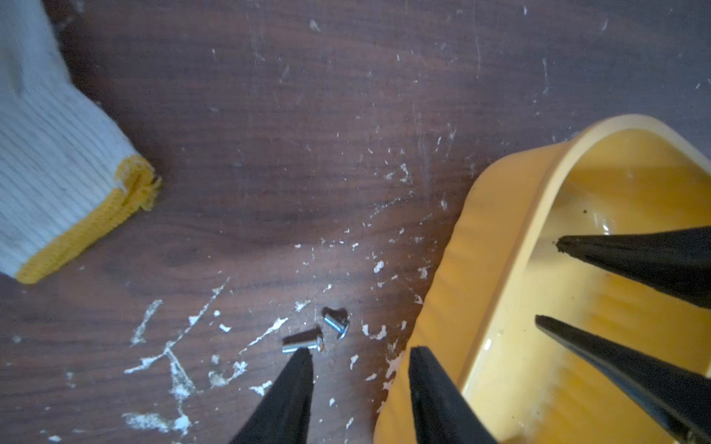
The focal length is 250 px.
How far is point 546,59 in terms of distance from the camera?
0.165 m

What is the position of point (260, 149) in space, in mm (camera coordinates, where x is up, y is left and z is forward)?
(34, 51, 131)

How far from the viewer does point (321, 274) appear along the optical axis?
148 millimetres

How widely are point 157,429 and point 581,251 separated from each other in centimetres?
25.6

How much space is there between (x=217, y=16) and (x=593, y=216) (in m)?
0.272

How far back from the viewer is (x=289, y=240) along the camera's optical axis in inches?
5.54

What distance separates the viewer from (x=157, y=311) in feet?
0.425

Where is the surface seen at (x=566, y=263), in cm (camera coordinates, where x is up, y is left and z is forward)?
(-3.2, -15.9, 19.1)

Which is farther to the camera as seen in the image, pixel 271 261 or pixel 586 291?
pixel 586 291

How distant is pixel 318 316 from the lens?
0.151m

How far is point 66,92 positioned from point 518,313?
10.89 inches

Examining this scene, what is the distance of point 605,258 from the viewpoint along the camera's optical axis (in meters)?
0.131

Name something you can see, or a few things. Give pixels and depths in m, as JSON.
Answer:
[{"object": "table", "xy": [269, 154], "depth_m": 0.132}]

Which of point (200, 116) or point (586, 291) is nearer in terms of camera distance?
point (200, 116)

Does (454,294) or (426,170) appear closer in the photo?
(454,294)

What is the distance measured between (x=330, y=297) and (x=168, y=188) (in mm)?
101

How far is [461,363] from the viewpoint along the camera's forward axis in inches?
4.33

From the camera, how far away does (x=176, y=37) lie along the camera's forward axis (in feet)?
0.379
